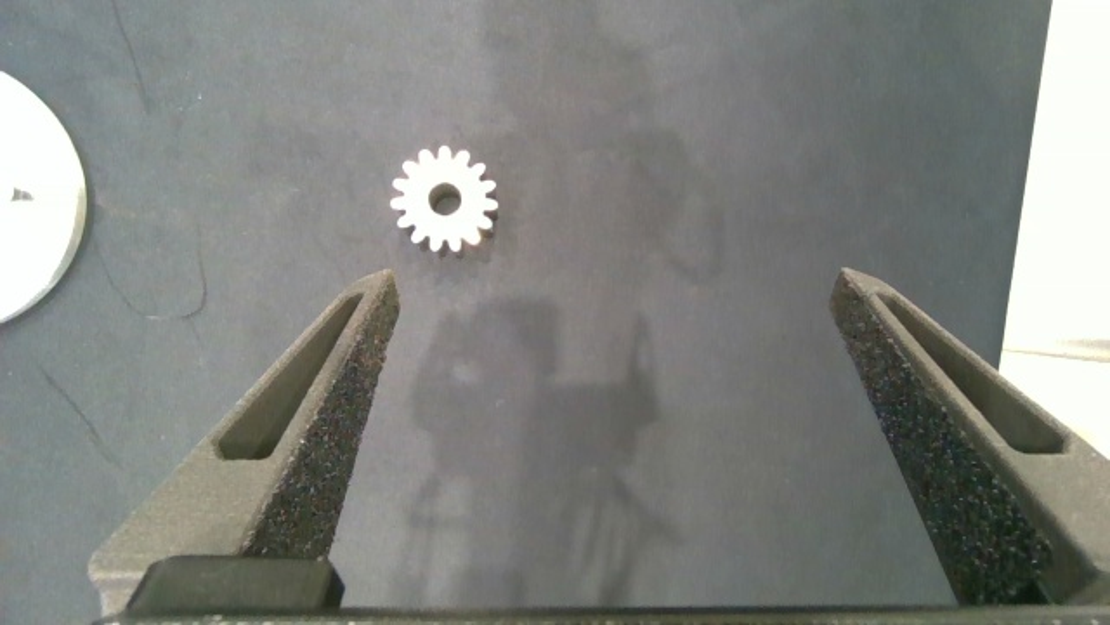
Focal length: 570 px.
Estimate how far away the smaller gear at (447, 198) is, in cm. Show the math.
Actual size ~ 4.6 cm
Endpoints: (394, 198), (491, 198)
Size in the image = 491 - 394 = 97 px
Depth = focal length * actual size / size in the image = 570 * 4.6 / 97 = 27.0 cm
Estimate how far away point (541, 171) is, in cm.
30.5
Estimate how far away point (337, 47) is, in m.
0.289
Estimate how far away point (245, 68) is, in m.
0.284
